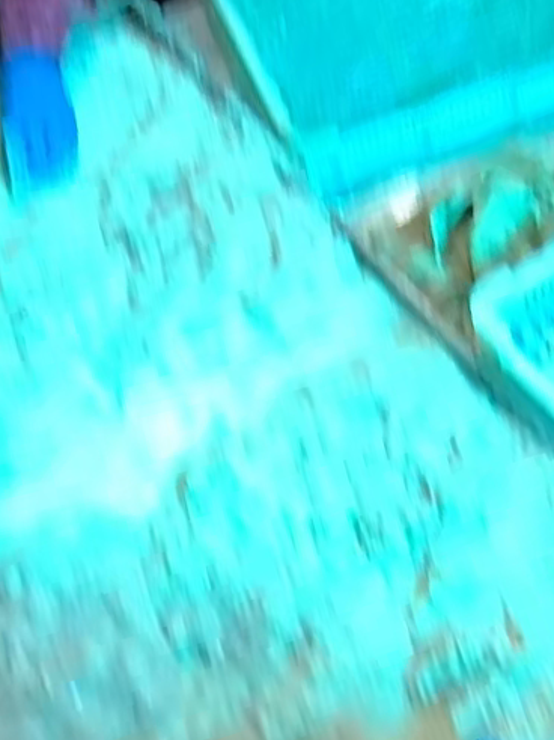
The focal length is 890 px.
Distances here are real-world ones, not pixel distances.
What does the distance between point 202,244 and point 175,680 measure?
1.133 feet

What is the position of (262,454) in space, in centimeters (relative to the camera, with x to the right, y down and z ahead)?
(-1.0, 5.8, 62.6)

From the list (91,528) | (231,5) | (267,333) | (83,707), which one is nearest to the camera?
(83,707)

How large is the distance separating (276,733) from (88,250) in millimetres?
436

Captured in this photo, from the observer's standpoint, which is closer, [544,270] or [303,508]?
[303,508]

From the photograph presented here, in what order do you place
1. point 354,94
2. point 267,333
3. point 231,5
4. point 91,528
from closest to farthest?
1. point 91,528
2. point 267,333
3. point 354,94
4. point 231,5

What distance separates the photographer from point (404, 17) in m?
0.999

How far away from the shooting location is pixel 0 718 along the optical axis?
0.561 meters

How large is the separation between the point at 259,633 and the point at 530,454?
0.716 ft

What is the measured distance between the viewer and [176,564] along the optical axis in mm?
597

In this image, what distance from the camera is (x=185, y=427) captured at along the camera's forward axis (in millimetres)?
658

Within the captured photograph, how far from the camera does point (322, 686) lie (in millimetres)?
549

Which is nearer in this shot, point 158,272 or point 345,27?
point 158,272

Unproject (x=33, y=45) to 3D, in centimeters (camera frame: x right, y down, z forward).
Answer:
(-25.2, -33.6, 91.9)

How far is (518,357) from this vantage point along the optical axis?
0.620 m

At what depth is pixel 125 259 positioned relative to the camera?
76.3 cm

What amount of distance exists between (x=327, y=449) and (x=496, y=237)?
0.250 m

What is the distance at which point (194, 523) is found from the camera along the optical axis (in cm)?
60.9

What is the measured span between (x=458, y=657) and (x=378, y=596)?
6.3 cm

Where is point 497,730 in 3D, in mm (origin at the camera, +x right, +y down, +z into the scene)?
(126, 205, 513)

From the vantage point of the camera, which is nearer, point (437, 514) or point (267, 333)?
point (437, 514)

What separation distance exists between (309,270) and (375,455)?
0.579ft

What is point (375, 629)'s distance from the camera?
1.849ft
